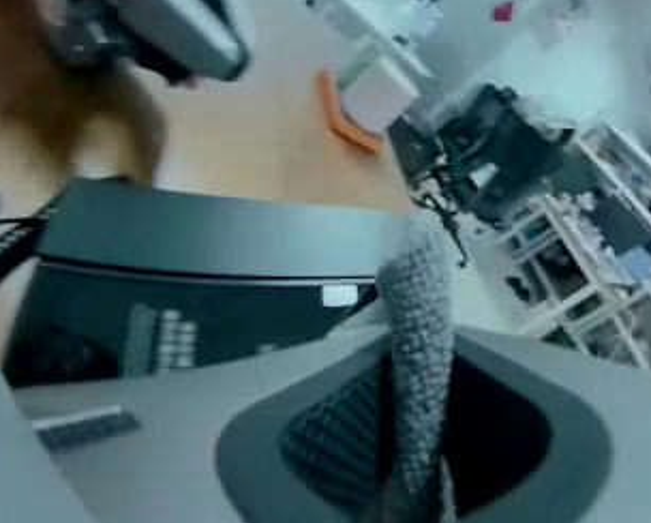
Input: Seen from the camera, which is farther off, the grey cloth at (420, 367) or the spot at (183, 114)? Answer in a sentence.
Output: The farther one is the spot at (183, 114).
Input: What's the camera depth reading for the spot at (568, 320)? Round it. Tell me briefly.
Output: 239 centimeters, roughly.
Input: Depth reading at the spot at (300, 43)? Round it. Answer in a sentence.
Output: The camera is 51 centimeters from the spot at (300, 43).
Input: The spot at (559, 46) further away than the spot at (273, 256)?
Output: Yes
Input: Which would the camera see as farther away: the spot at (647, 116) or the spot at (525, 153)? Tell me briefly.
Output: Looks like the spot at (647, 116).
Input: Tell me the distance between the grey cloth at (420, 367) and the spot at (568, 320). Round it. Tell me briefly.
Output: About 312 centimeters.
